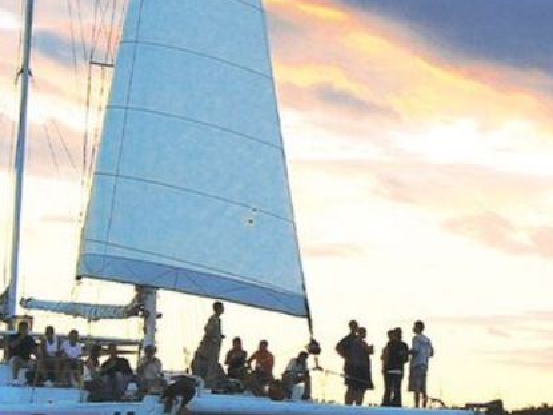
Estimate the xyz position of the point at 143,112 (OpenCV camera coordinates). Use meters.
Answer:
(-2.28, -1.62, 30.05)

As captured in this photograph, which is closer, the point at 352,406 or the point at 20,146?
the point at 352,406

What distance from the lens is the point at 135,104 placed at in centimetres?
3010

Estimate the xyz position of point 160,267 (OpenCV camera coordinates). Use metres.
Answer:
(-1.95, 1.01, 29.60)

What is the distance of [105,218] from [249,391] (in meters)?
3.80

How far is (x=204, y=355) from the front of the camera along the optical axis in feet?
95.4

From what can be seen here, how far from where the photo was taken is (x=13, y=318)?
30.9m

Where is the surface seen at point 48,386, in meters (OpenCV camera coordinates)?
(-3.72, 2.91, 28.83)

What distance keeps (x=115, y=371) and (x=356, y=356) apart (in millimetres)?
4218

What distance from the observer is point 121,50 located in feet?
100

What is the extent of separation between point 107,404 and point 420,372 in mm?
5719

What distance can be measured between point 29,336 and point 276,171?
201 inches

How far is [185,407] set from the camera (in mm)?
25916

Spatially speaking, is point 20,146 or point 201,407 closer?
point 201,407

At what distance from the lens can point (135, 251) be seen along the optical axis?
29.6 meters

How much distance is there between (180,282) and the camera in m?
29.7

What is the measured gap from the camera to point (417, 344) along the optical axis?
29.2 m

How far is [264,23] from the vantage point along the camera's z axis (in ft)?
103

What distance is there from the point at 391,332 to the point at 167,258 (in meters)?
3.98

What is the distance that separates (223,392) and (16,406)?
330cm
